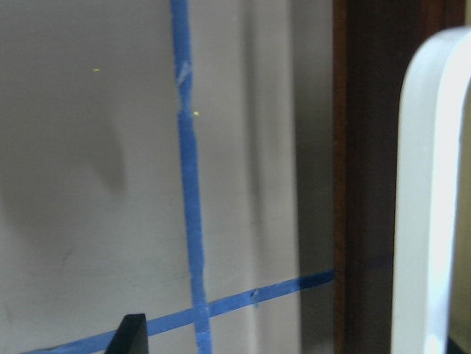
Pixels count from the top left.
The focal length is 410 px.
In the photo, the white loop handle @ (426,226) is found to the right of the gripper.
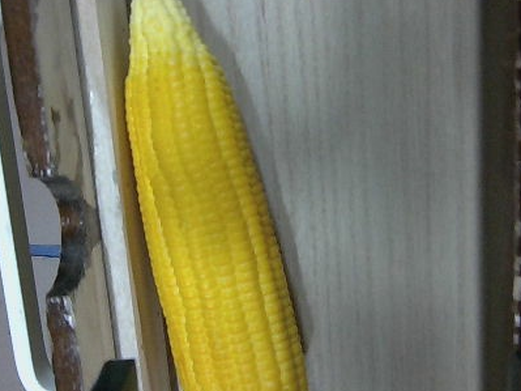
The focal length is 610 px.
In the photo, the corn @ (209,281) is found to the left of the gripper.
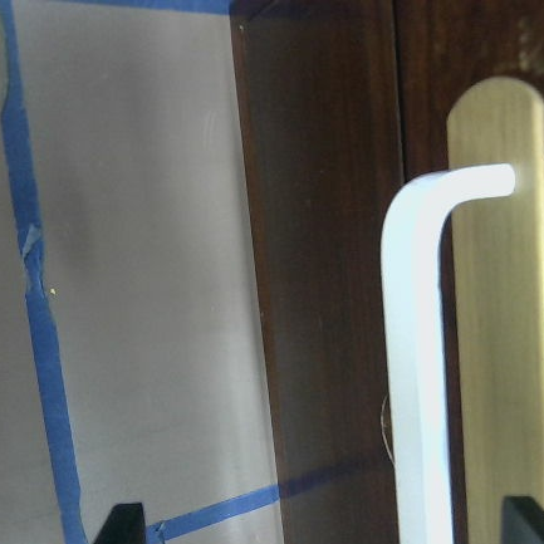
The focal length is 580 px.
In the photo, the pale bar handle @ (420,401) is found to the right of the gripper.
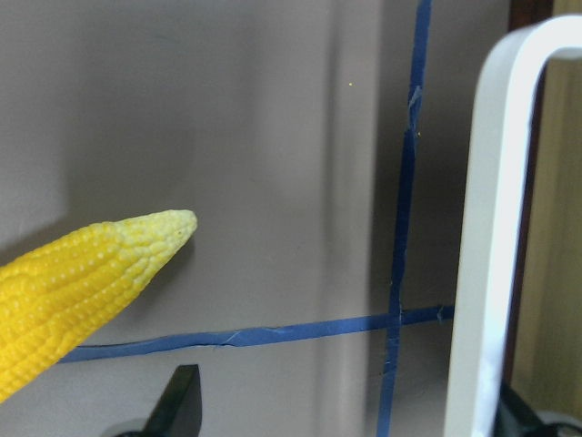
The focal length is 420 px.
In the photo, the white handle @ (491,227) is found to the right of the gripper.
